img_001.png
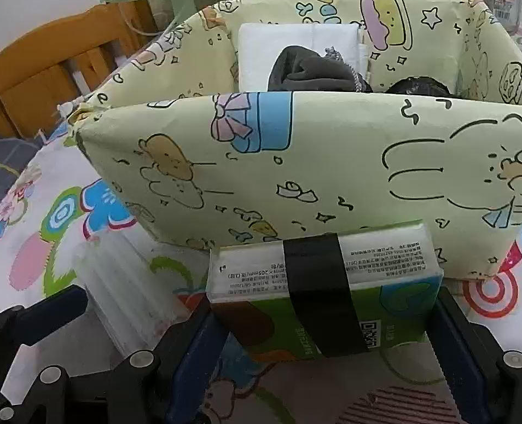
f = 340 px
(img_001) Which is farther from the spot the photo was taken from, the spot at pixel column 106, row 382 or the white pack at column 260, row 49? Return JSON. {"answer": "white pack at column 260, row 49"}
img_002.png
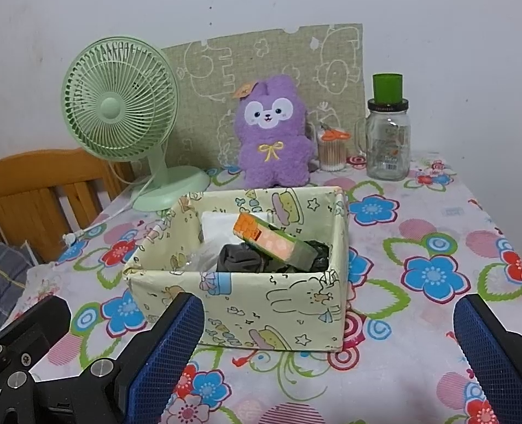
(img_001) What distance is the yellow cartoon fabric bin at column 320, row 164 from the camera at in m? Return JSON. {"answer_m": 0.104}
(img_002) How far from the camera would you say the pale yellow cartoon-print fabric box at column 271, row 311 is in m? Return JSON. {"answer_m": 0.270}
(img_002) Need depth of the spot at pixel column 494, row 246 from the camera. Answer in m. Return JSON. {"answer_m": 0.363}
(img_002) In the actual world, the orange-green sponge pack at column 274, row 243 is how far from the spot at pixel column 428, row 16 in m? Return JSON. {"answer_m": 0.573}
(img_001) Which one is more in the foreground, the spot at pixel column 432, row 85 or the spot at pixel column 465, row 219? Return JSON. {"answer": "spot at pixel column 465, row 219"}
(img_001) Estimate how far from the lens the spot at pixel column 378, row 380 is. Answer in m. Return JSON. {"answer_m": 0.126}
